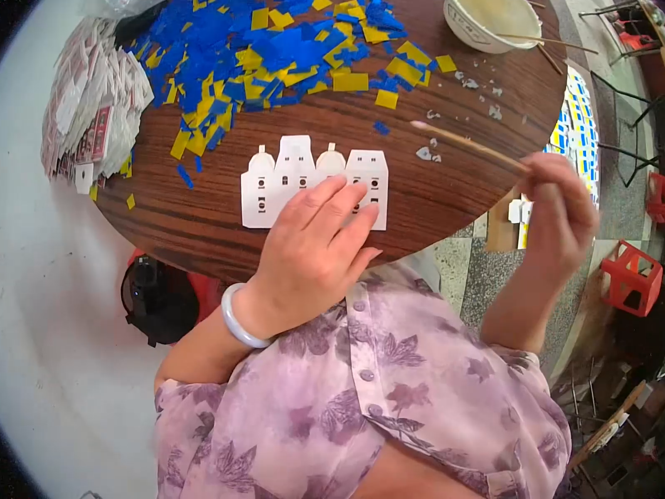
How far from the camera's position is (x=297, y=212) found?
0.216 m

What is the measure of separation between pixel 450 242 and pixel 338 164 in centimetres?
87.4

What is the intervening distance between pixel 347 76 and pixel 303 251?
18.6cm

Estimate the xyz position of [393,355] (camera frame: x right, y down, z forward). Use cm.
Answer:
(6.0, 10.5, 23.5)

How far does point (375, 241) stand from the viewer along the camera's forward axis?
0.264 m

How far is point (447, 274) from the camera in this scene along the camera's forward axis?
101.3 cm

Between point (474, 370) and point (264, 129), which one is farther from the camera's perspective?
point (264, 129)

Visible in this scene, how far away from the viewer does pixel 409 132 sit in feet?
0.762

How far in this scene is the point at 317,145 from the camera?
0.244 meters

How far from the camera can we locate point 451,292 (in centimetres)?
103.2

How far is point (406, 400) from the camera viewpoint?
18.6cm

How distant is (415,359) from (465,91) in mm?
290

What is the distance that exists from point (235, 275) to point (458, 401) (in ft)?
0.892

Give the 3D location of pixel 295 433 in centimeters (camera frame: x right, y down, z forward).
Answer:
(-3.0, 14.0, 15.7)

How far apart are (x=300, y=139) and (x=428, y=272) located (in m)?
0.310

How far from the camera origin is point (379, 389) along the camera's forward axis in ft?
0.662

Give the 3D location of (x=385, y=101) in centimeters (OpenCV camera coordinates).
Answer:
(5.2, -15.1, 22.6)

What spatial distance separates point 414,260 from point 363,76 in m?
0.288

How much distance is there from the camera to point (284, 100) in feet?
0.760

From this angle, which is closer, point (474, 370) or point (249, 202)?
point (474, 370)
